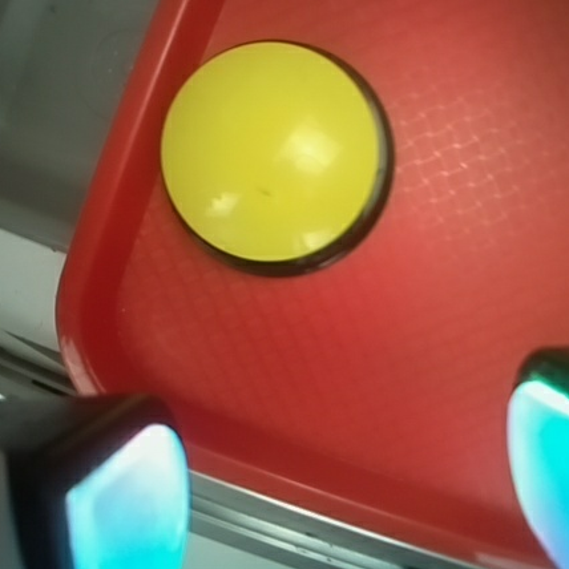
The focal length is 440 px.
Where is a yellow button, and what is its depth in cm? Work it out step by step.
Pixel: (277, 149)
Edge pixels: (180, 91), (373, 220)
Apparent span = sqrt((373 - 180)^2 + (220 - 91)^2) = 232 px
Real span: about 7.5 cm
Distance from the camera = focal length * real span / apparent span = 440 * 7.5 / 232 = 14.2 cm
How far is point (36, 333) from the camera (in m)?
0.183
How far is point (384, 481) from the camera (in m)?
0.186
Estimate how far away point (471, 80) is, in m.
0.169
